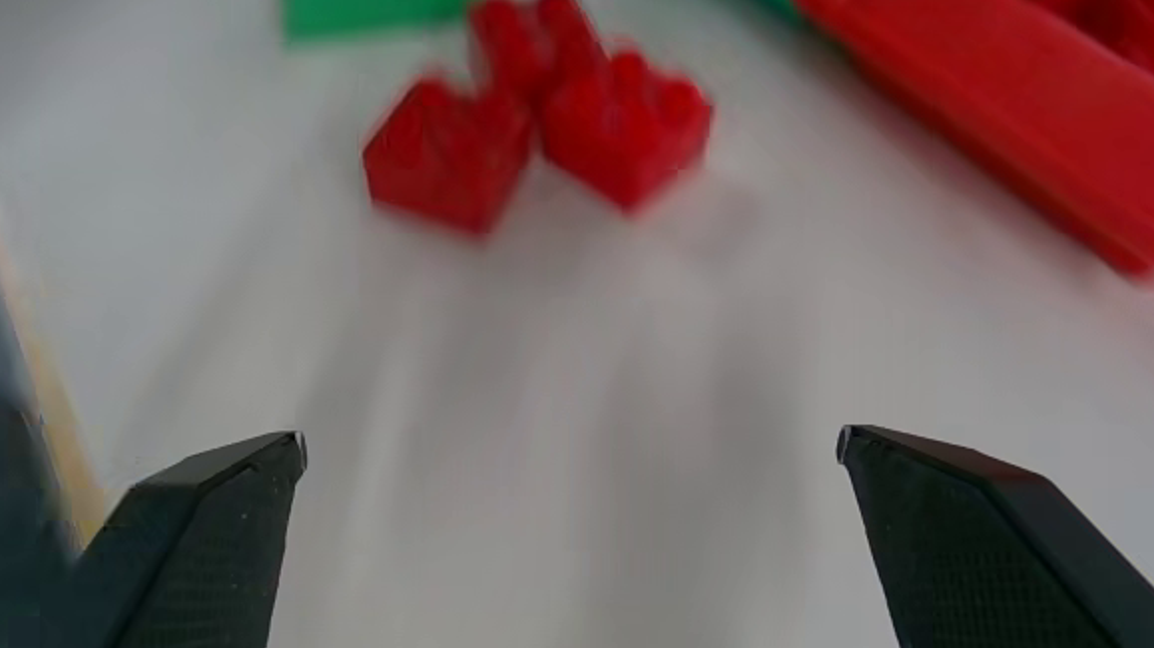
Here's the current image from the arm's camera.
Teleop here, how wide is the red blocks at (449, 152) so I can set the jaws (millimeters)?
Roughly 35 mm.
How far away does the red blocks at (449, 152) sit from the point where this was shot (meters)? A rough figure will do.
The camera is 0.18 m from the red blocks at (449, 152).
